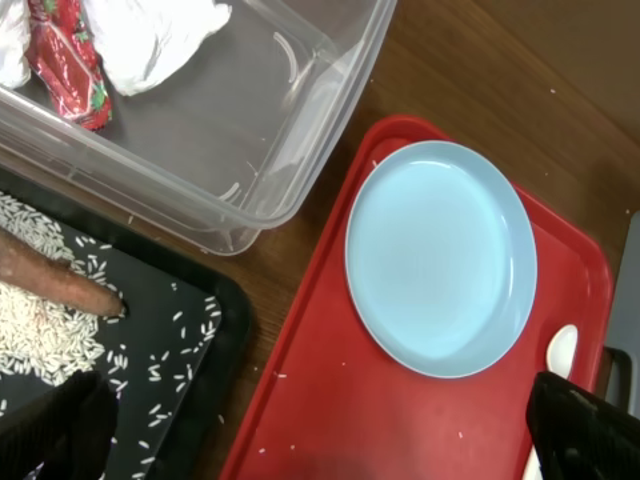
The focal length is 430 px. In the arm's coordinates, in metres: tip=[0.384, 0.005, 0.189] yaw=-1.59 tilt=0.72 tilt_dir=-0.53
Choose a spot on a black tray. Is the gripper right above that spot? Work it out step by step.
Black tray: at (195, 414)
Where the gripper would land: (199, 338)
Error right in the image ≈ 0.000 m
Error up in the image ≈ -0.046 m
Image right, in the arm's axes = (cos(yaw), sin(yaw)) = (cos(-1.59), sin(-1.59)) = (-0.019, -1.000)
Image up, in the arm's axes = (-sin(yaw), cos(yaw)) = (1.000, -0.019)
Move = error right × image right + error up × image up = 0.000 × (-0.019, -1.000) + (-0.046) × (1.000, -0.019) = (-0.046, 0.001) m
New position = tip + move = (0.384, 0.005) + (-0.046, 0.001) = (0.338, 0.006) m
Length of the move = √((-0.046)² + 0.001²) = 0.046 m
Lined up (within 0.02 m)? 0.046 ≥ 0.02, so no
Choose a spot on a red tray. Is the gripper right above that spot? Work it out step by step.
Red tray: at (352, 419)
Where the gripper would land: (199, 338)
Error right in the image ≈ 0.110 m
Error up in the image ≈ -0.059 m
Image right, in the arm's axes = (cos(yaw), sin(yaw)) = (cos(-1.59), sin(-1.59)) = (-0.019, -1.000)
Image up, in the arm's axes = (-sin(yaw), cos(yaw)) = (1.000, -0.019)
Move = error right × image right + error up × image up = 0.110 × (-0.019, -1.000) + (-0.059) × (1.000, -0.019) = (-0.061, -0.109) m
New position = tip + move = (0.384, 0.005) + (-0.061, -0.109) = (0.323, -0.104) m
Length of the move = √((-0.061)² + (-0.109)²) = 0.125 m
Lined up (within 0.02 m)? 0.125 ≥ 0.02, so no
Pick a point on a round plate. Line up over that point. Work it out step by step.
Round plate: at (442, 258)
Where the gripper would land: (199, 338)
Error right in the image ≈ 0.190 m
Error up in the image ≈ 0.062 m
Image right, in the arm's axes = (cos(yaw), sin(yaw)) = (cos(-1.59), sin(-1.59)) = (-0.019, -1.000)
Image up, in the arm's axes = (-sin(yaw), cos(yaw)) = (1.000, -0.019)
Move = error right × image right + error up × image up = 0.190 × (-0.019, -1.000) + 0.062 × (1.000, -0.019) = (0.058, -0.191) m
New position = tip + move = (0.384, 0.005) + (0.058, -0.191) = (0.442, -0.186) m
Length of the move = √(0.058² + (-0.191)²) = 0.200 m
Lined up before the move (within 0.02 m)? 0.200 ≥ 0.02, so no
